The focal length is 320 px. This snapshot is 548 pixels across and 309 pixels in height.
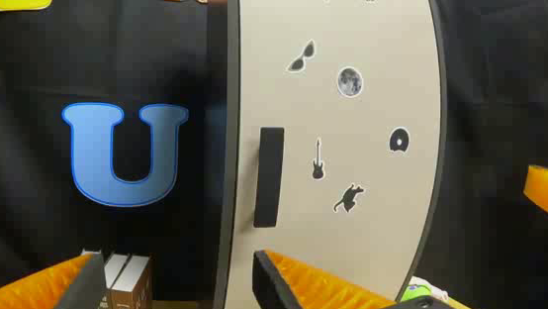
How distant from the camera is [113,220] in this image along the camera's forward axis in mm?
738

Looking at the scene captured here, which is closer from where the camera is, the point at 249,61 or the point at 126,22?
the point at 249,61

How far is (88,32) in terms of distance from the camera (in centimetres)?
65.4

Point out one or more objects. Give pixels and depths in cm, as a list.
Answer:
- dark vertical handle (269,175): 40.2 cm

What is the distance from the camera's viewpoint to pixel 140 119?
0.743 metres

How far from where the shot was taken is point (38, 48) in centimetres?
58.7

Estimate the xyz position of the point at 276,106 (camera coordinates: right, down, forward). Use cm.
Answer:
(0.4, -7.1, 41.6)

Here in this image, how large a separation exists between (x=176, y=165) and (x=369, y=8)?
2.009ft

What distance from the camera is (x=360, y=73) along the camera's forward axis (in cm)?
45.0

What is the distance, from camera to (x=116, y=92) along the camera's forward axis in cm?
71.3

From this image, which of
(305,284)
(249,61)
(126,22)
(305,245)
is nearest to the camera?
(305,284)

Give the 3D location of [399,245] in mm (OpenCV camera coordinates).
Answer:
(235, 188, 524)

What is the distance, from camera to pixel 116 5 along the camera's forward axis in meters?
0.678

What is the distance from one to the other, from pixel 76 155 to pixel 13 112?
0.213 m

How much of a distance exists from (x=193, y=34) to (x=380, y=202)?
0.651 m

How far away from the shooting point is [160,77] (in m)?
0.749

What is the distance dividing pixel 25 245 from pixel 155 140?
0.500 metres

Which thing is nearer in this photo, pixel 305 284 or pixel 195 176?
pixel 305 284
